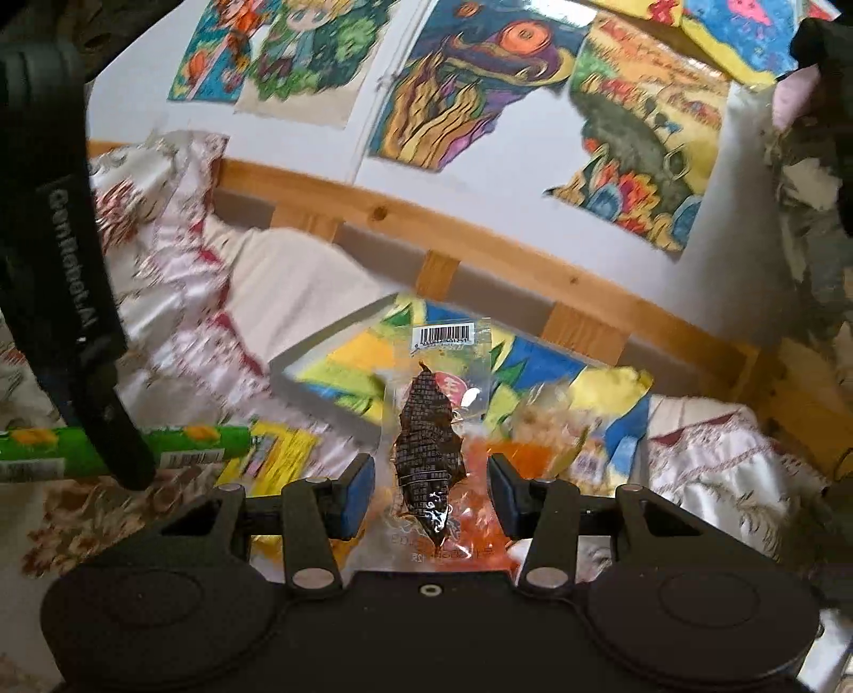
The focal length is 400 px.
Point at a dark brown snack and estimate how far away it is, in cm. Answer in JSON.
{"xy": [429, 443], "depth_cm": 14.5}
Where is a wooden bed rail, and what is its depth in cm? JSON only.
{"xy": [427, 224], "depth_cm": 51.4}
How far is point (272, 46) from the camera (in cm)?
51.9
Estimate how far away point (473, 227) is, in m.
0.504
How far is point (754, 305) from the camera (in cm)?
48.9
